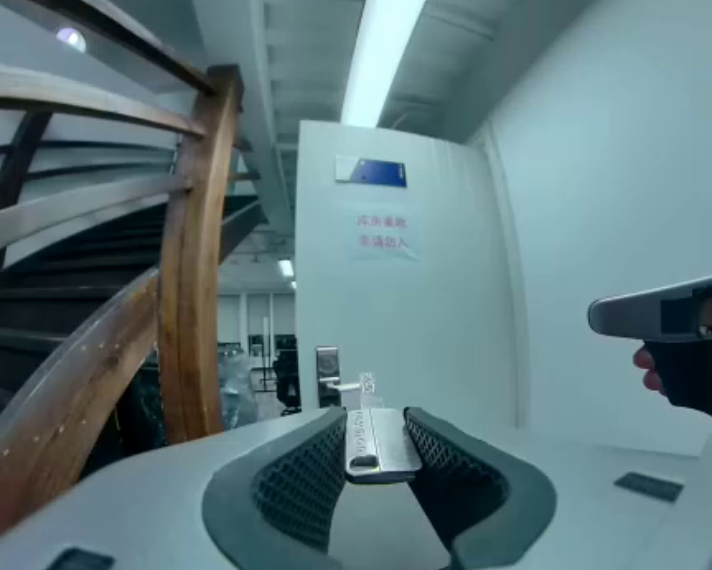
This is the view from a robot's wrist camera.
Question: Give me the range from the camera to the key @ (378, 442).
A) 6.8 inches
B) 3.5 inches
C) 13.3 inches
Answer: B)

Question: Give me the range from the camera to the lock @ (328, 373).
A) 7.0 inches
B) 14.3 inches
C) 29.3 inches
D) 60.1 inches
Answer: C)

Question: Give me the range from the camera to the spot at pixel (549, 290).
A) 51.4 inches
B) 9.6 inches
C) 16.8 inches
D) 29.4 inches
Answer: D)

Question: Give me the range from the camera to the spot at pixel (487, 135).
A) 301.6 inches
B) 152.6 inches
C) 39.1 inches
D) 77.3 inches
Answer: C)

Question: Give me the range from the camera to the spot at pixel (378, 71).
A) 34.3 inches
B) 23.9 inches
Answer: A)

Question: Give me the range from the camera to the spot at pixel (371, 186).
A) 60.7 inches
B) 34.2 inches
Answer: B)

